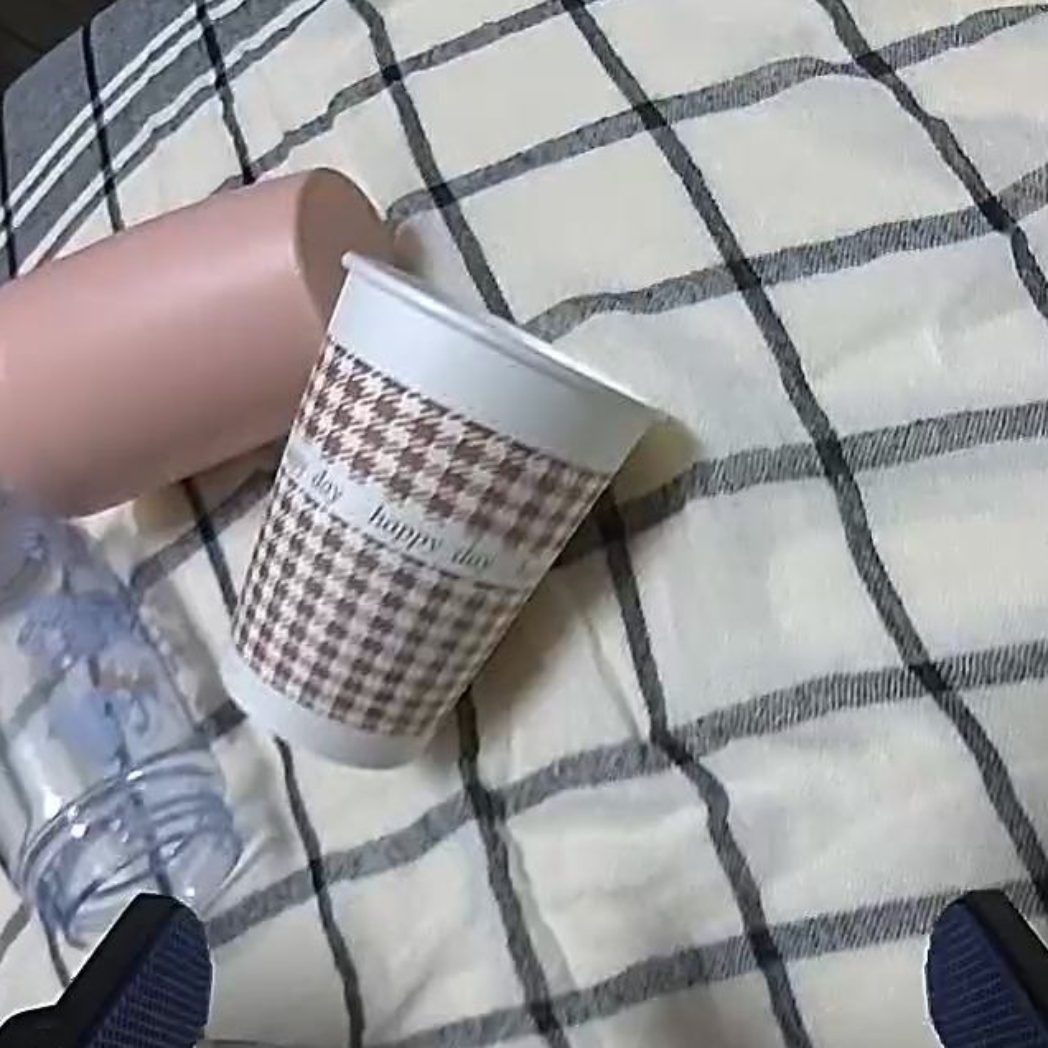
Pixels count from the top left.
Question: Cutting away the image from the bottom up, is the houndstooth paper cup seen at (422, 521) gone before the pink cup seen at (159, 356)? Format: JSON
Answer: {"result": "yes"}

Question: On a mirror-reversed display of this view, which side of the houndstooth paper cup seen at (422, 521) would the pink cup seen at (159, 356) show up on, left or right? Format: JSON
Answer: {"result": "right"}

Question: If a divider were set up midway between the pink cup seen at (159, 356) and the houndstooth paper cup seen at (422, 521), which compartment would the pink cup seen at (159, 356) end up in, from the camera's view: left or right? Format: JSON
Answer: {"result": "left"}

